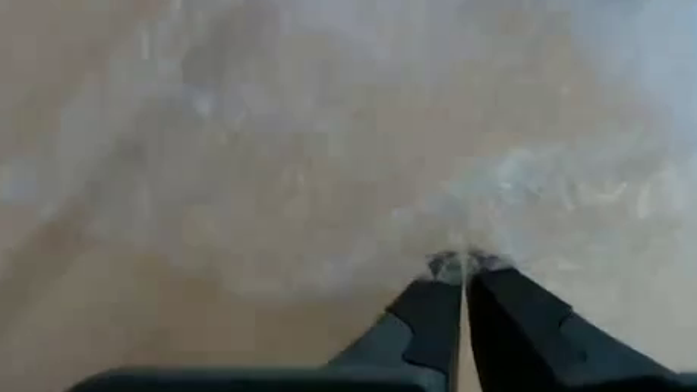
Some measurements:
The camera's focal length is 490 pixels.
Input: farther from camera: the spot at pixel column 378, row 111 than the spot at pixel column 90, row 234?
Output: Yes
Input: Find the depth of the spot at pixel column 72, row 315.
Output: 106 millimetres
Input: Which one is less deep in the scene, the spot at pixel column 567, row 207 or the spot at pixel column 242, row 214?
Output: The spot at pixel column 242, row 214
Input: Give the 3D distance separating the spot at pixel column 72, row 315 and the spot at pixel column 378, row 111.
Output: 88 millimetres
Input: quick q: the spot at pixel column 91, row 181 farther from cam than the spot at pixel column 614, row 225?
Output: No
